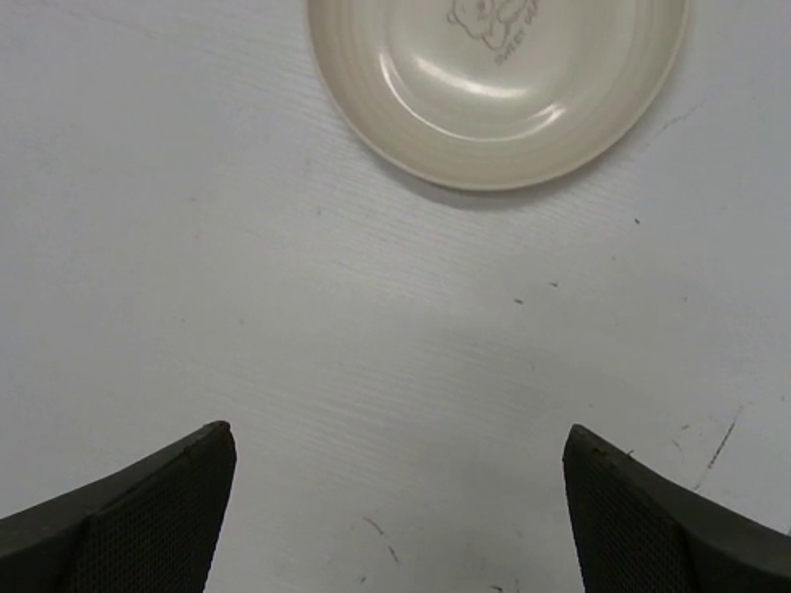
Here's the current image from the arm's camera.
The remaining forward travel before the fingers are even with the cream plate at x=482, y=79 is 26.5 centimeters.
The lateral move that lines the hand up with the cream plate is 3.7 centimeters right.
